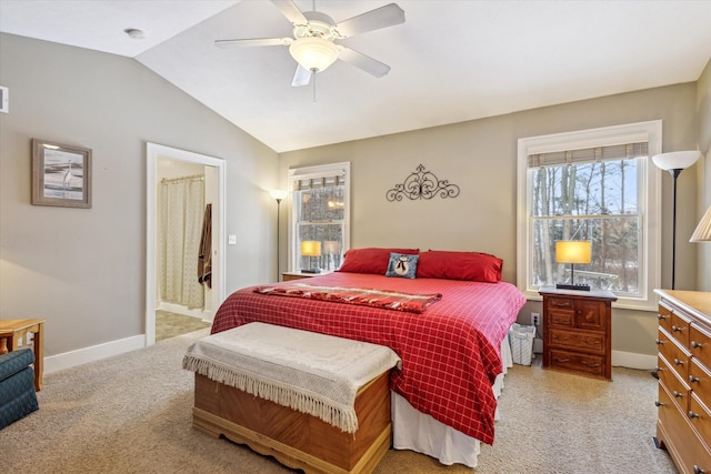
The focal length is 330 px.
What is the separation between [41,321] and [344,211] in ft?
10.5

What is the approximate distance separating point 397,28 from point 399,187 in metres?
1.93

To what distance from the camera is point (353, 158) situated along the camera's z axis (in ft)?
15.0

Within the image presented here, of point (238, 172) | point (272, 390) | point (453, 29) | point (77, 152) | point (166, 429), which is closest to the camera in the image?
point (272, 390)

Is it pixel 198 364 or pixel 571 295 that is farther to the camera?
pixel 571 295

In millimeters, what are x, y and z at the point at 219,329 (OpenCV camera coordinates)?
(-1029, 697, 2523)

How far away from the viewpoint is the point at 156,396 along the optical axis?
2.42 meters

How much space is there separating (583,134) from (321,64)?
260 centimetres

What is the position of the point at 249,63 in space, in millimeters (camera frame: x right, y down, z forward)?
(-1029, -1680, 3234)

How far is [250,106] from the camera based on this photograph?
13.0 ft

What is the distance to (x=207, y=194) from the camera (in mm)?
4551

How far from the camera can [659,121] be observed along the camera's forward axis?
9.46 ft

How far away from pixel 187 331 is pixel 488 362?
12.2ft

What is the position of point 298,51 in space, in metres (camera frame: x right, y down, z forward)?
(-0.36, -1.16, 2.09)

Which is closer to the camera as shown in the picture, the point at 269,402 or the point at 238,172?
the point at 269,402

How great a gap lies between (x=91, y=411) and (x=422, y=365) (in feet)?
7.29

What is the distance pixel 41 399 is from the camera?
2.37 metres

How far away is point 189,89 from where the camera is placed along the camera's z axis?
3795 mm

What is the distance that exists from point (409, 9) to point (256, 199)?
326 cm

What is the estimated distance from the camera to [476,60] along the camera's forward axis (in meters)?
2.81

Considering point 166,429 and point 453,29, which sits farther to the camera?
point 453,29

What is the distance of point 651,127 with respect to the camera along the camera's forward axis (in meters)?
2.92

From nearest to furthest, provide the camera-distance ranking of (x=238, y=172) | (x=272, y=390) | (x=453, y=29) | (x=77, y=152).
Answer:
1. (x=272, y=390)
2. (x=453, y=29)
3. (x=77, y=152)
4. (x=238, y=172)
